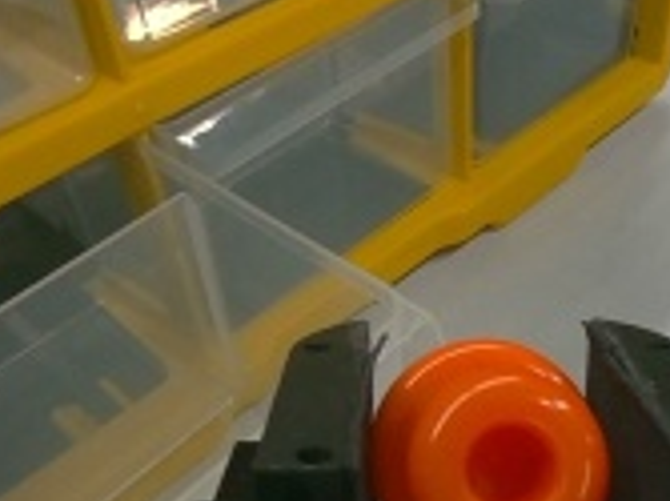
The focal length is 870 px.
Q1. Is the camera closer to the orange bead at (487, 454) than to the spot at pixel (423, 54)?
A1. Yes.

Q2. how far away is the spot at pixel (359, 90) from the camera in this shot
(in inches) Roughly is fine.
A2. Approximately 10 inches.

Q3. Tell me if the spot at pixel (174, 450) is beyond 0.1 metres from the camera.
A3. Yes.

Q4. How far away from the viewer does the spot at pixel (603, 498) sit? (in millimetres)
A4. Approximately 83 millimetres.

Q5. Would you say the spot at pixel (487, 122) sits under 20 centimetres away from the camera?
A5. No.

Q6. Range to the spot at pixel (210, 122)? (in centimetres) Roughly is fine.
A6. Approximately 23 centimetres.

